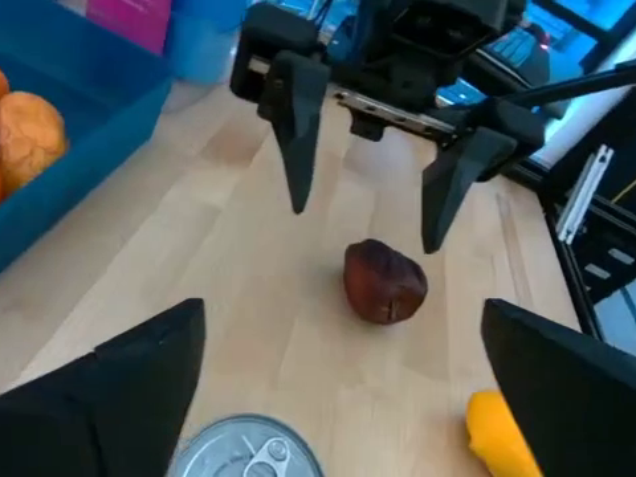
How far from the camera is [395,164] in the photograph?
571 millimetres

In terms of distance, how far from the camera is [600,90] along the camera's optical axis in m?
0.61

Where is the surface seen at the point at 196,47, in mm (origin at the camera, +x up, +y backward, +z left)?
(206, -455, 131)

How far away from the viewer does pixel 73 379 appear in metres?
0.06

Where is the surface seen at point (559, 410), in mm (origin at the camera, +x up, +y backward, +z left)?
(-31, -79, -44)

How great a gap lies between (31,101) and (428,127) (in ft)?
0.88

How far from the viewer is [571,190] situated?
68.6cm

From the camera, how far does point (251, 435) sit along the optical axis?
0.808 feet

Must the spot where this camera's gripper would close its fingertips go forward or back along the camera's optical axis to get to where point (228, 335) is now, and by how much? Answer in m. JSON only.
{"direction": "forward", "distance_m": 0.192}

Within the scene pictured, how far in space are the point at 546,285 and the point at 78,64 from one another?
564mm

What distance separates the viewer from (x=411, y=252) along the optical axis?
46.0 centimetres

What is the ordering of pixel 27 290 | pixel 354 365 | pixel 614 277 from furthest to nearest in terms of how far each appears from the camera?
pixel 614 277 → pixel 354 365 → pixel 27 290

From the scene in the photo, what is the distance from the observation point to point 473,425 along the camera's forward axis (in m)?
0.33

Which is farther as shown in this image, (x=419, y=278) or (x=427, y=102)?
(x=419, y=278)

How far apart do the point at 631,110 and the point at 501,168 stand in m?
0.48

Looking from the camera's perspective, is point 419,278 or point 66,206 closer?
point 66,206

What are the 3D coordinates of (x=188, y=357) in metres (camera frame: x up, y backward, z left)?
(-0.026, -0.091, 0.028)

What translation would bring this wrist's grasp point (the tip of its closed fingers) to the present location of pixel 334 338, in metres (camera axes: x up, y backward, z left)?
(-0.060, -0.232, -0.007)

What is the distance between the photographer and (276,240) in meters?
0.38

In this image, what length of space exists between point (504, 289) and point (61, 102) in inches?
19.25

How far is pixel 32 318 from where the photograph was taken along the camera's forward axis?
0.25 metres

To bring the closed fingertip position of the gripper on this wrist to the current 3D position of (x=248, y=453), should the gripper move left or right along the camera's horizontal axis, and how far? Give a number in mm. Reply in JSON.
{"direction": "left", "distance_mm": 45}

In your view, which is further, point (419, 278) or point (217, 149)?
point (217, 149)

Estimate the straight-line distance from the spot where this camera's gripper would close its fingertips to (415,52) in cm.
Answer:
19.9

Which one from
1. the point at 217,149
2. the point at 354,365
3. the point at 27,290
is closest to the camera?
the point at 27,290

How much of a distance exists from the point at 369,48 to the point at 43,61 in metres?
0.32

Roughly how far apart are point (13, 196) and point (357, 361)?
0.837 ft
